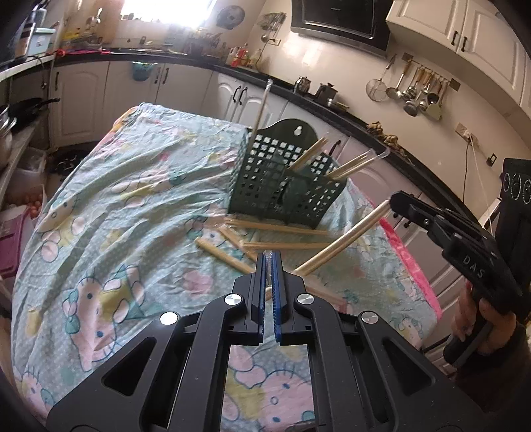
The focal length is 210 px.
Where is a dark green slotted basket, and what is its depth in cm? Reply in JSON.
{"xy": [266, 191], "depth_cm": 31.1}
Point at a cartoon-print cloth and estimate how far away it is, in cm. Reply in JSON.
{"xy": [111, 257], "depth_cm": 18.0}
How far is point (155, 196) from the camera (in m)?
0.282
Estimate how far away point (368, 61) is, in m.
1.005
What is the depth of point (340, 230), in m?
0.410
